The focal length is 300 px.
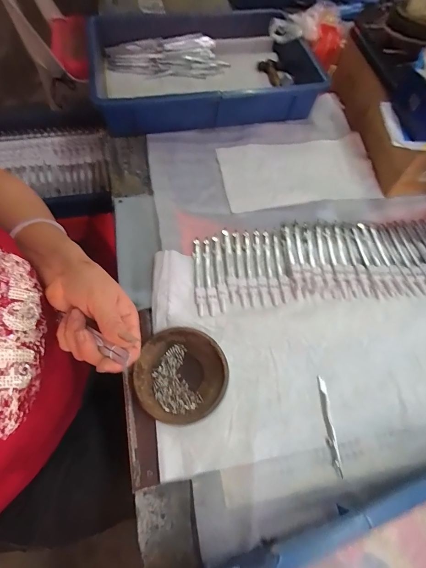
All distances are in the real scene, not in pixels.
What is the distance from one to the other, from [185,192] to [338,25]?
0.482m

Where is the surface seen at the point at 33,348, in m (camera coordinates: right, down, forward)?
(-0.168, 0.061, 0.279)

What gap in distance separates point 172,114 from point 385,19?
15.15 inches

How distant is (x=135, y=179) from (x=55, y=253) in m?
0.265

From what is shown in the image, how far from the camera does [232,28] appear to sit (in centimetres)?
68.0

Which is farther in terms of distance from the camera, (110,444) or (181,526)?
(110,444)

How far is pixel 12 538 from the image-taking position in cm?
38.7

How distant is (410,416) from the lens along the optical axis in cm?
36.8

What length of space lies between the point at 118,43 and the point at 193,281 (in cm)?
60.5

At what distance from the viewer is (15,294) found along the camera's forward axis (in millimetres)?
272

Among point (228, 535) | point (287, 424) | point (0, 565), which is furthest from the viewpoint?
point (0, 565)

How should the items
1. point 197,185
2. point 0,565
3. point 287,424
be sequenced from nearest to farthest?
point 287,424
point 197,185
point 0,565

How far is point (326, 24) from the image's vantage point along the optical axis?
0.608m

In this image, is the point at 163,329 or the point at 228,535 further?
the point at 163,329

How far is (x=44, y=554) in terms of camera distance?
2.645 ft

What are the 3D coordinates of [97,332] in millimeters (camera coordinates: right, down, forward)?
(-108, 46, 279)

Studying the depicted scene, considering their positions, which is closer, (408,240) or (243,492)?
(243,492)

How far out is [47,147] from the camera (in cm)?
67.4

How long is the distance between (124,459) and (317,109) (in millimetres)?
727

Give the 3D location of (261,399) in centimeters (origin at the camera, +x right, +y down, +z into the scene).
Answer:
(6.0, 14.3, 36.6)

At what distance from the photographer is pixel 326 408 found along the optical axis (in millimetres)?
365

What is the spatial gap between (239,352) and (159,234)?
209 mm

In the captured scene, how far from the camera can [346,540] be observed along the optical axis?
0.253 m
